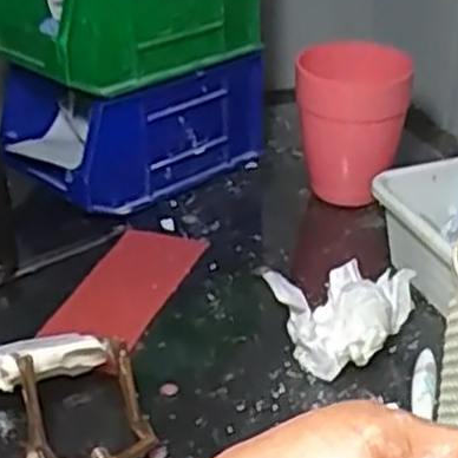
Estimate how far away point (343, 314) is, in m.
0.49
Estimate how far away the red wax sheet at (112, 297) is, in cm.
54.2
